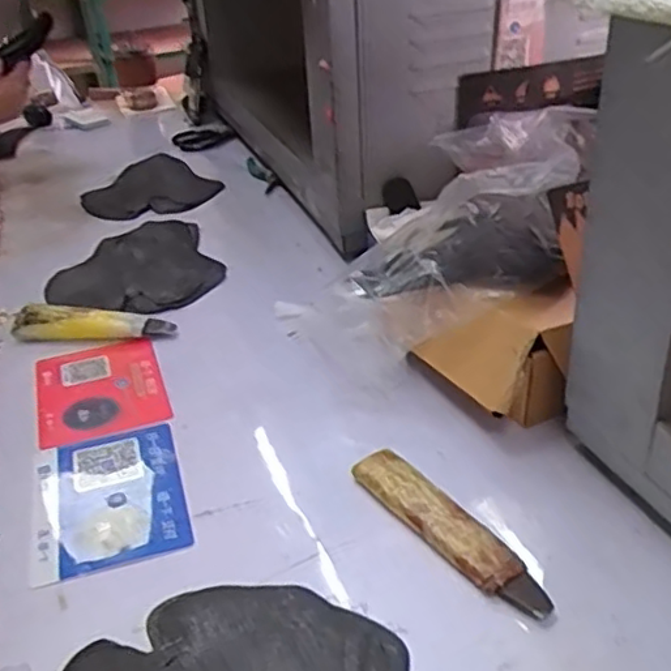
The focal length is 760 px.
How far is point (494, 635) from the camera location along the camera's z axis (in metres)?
0.490

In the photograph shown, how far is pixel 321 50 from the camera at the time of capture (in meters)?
0.820

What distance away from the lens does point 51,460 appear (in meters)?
0.668

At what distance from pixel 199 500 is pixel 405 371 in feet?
0.782

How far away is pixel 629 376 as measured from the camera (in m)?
0.532

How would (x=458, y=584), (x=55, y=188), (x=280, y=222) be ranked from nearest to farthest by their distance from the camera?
(x=458, y=584)
(x=280, y=222)
(x=55, y=188)

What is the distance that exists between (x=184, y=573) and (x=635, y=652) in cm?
30.5

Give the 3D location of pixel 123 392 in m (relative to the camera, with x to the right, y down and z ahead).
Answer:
(-0.208, 0.056, 0.744)

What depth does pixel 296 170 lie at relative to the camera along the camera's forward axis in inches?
42.57

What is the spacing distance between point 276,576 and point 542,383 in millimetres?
277

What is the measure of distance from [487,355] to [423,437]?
0.106 m

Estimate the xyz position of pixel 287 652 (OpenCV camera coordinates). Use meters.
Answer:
(-0.030, 0.197, 0.472)

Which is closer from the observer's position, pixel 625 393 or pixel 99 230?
pixel 625 393

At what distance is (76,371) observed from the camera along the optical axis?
2.567 ft

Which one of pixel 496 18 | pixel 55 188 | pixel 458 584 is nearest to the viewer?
pixel 458 584

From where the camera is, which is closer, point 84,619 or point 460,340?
point 84,619

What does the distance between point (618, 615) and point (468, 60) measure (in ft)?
2.021

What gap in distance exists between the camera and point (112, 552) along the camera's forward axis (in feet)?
1.877

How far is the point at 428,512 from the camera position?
564mm

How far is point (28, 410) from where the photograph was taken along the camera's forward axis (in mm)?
725

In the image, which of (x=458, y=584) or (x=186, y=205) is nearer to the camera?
(x=458, y=584)

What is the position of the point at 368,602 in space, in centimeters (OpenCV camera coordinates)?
(2.3, 18.2, 51.7)

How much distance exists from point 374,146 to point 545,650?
1.945 feet
